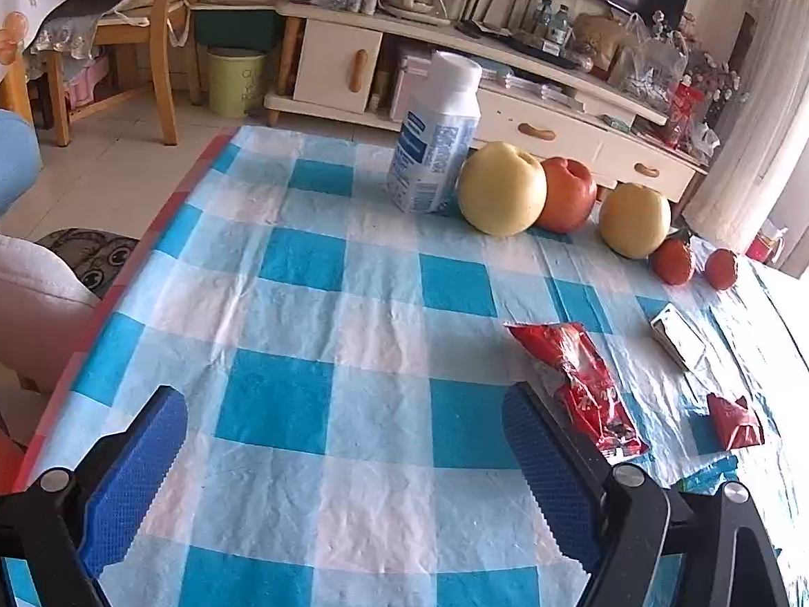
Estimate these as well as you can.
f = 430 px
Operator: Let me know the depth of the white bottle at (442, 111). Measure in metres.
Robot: 0.295 m.
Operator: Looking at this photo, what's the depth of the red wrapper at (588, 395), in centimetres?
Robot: 22.0 cm.
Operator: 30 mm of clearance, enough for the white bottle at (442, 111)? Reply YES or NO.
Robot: NO.
